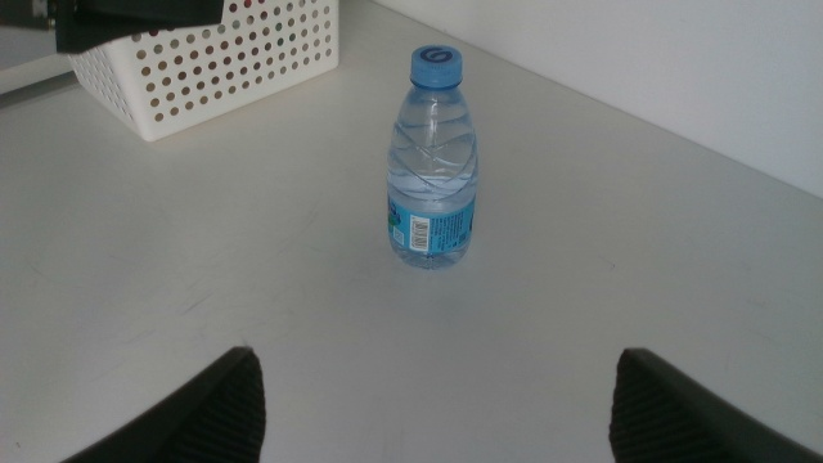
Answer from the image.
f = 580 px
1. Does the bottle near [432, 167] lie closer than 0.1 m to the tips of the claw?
No.
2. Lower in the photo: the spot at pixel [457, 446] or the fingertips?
The spot at pixel [457, 446].
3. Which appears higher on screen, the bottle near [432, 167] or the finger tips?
The bottle near [432, 167].
